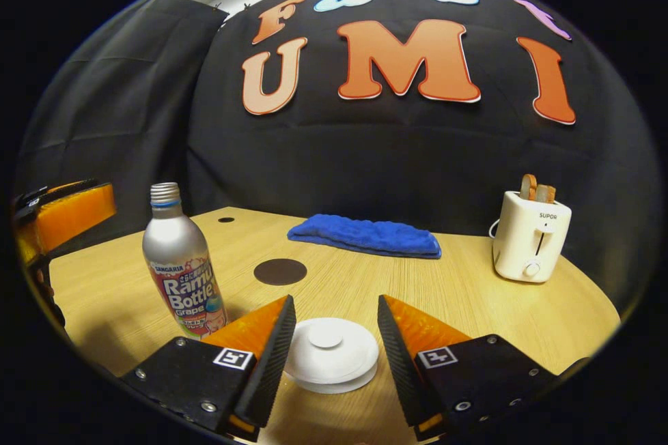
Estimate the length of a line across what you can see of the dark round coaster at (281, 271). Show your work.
True size ≈ 8.7 cm
Edge pixels: (253, 272), (307, 272)
Size in the image = 307 - 253 = 54 px
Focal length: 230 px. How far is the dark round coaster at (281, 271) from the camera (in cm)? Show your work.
Depth = focal length · true size / size in the image = 230 · 8.7 / 54 = 37.1 cm
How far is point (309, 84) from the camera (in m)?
0.48
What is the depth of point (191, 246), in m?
0.14
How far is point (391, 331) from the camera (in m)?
0.10
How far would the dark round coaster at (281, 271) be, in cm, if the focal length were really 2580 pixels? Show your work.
Depth = focal length · true size / size in the image = 2580 · 8.7 / 54 = 415.7 cm
